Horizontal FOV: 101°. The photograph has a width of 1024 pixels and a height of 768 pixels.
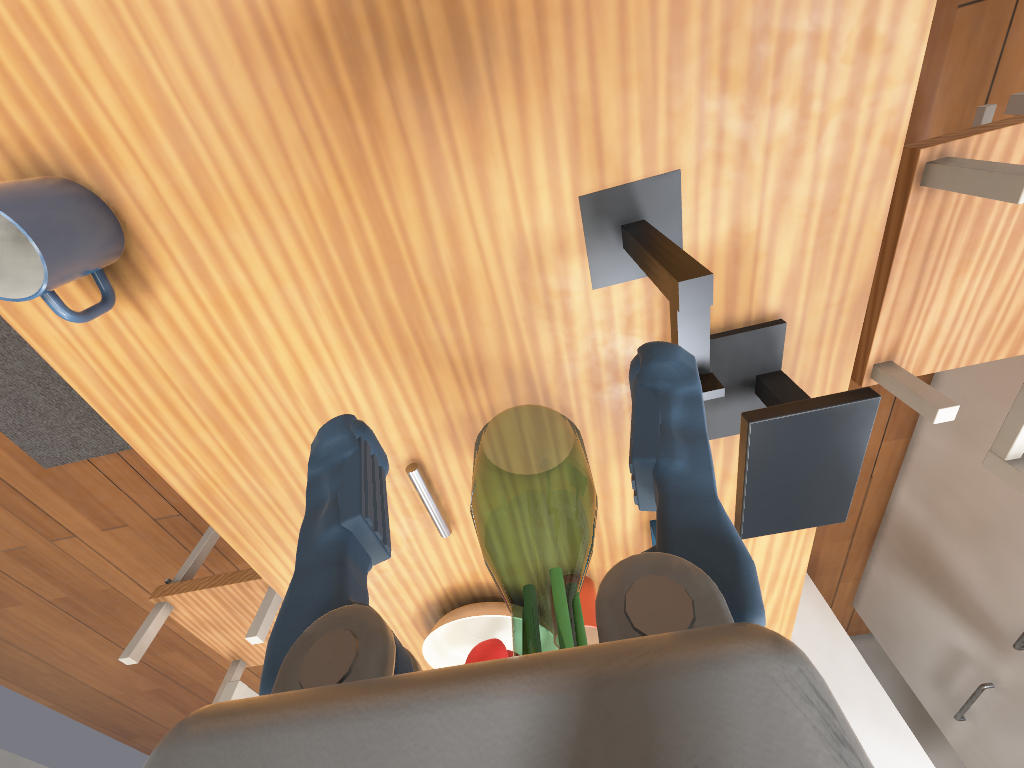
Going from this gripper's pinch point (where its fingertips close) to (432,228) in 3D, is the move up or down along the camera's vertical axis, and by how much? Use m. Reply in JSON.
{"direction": "up", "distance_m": 0.167}

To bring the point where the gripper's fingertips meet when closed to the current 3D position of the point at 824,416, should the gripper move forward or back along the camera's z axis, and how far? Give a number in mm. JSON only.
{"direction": "forward", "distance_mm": 247}

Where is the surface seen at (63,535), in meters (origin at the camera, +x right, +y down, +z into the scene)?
(-1.957, 0.661, 1.851)

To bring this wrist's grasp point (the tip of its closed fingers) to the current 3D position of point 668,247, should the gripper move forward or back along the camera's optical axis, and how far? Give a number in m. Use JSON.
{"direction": "forward", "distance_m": 0.232}

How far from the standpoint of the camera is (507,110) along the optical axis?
1.253 ft

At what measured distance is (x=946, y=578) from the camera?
5.407 ft

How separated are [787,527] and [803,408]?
161 millimetres

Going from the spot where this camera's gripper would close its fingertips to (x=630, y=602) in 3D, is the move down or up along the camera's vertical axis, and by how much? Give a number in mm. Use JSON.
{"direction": "down", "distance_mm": 24}

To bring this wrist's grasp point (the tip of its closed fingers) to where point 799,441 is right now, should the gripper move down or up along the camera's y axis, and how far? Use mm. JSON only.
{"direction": "down", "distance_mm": 45}

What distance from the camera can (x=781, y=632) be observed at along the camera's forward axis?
914 mm

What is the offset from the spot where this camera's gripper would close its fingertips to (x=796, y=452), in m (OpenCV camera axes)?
(0.267, 0.056, 0.270)

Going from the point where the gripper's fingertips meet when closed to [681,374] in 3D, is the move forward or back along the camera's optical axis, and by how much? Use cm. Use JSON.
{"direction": "back", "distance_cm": 2.4}

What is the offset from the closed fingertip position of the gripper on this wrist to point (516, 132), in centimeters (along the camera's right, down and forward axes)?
(0.7, -23.9, 26.9)

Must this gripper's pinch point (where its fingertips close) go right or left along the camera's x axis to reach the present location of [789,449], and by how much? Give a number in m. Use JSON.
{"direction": "right", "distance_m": 0.259}

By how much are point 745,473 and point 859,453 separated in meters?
0.10

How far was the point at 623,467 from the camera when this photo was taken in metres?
0.63

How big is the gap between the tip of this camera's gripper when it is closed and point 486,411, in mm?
446

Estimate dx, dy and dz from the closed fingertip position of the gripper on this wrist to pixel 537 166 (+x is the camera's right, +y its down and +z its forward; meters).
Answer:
(0.028, -0.216, 0.285)

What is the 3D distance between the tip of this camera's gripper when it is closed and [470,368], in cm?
41.1

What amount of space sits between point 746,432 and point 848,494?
0.15 metres
